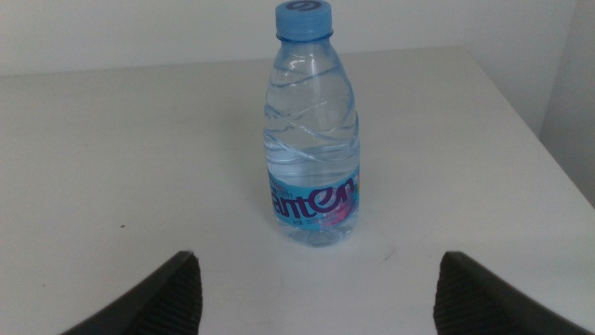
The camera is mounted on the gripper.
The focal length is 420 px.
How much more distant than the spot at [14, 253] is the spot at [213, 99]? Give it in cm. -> Close to 20.2 cm.
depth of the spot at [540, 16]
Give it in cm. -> The spot at [540, 16] sits about 58.5 cm away.
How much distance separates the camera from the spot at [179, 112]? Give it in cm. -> Approximately 51.3 cm.
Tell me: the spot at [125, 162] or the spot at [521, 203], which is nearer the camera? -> The spot at [521, 203] is nearer.
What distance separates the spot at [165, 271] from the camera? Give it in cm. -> Close to 10.0 cm.
